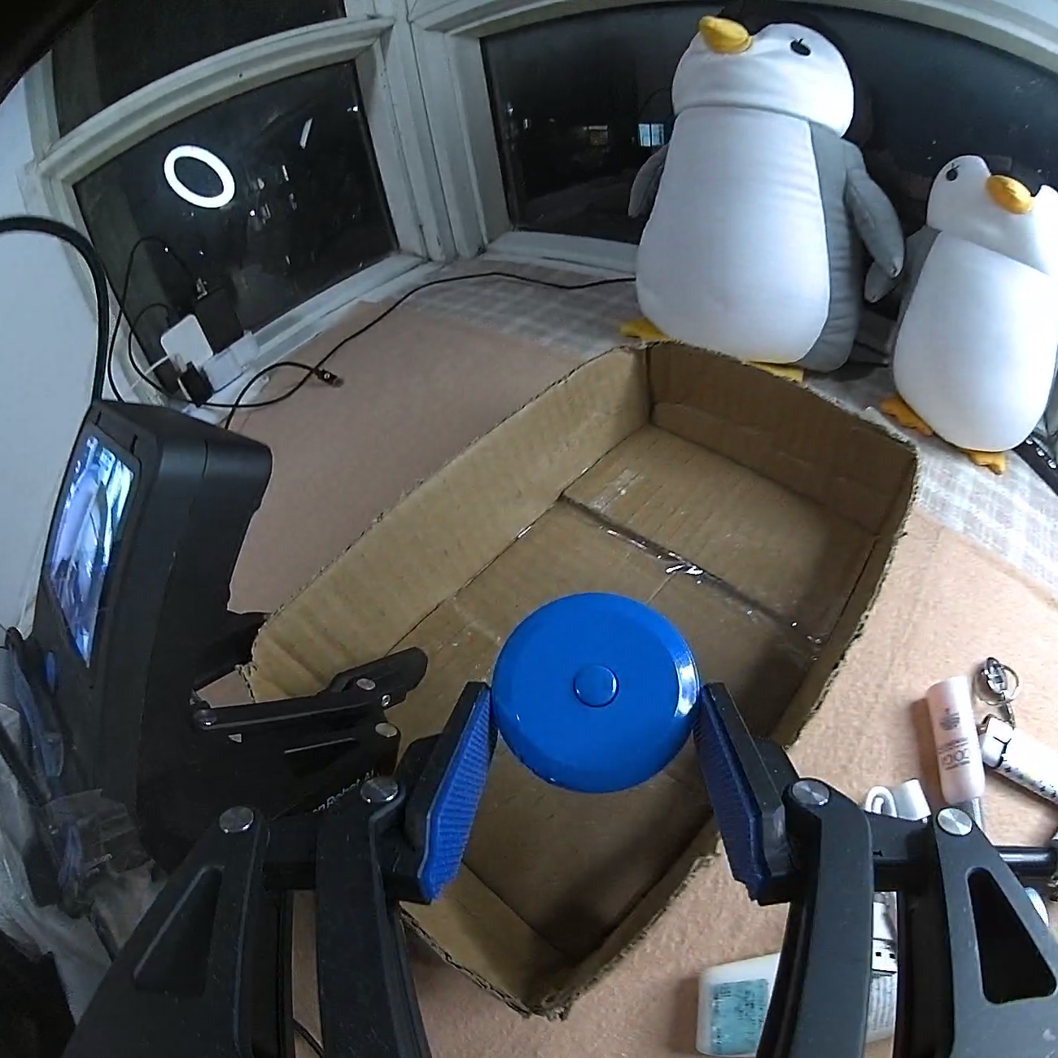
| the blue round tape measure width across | 4.6 centimetres. |
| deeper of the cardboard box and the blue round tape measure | The cardboard box. |
